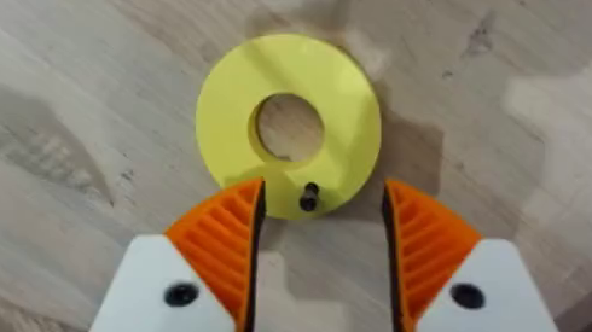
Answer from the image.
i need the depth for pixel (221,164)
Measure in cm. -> It's 22.5 cm away.
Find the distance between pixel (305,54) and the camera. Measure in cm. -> Close to 20.4 cm.
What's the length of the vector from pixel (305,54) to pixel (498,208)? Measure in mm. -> It comes to 125 mm.
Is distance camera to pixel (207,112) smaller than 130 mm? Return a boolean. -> false
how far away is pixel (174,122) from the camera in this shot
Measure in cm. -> Somewhere near 24.0 cm.
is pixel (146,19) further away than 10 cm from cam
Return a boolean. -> true
